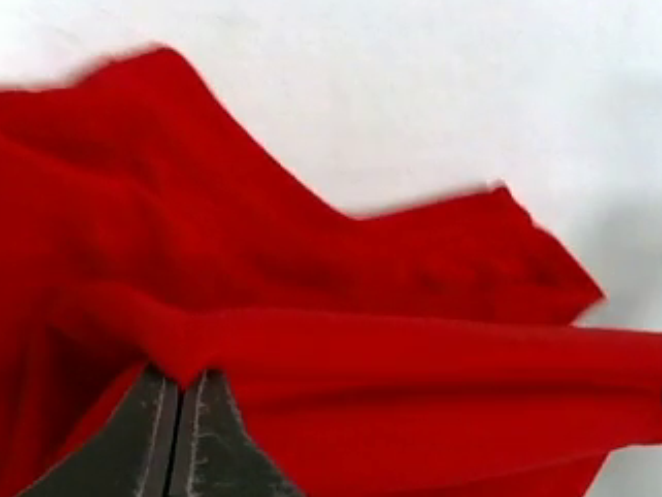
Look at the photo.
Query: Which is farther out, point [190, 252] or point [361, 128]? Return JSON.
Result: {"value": "point [361, 128]"}
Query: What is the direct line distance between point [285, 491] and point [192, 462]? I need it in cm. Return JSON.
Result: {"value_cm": 1.3}
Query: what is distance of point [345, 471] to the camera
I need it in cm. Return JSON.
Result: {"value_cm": 22.4}
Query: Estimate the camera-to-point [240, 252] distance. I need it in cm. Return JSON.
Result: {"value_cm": 23.3}
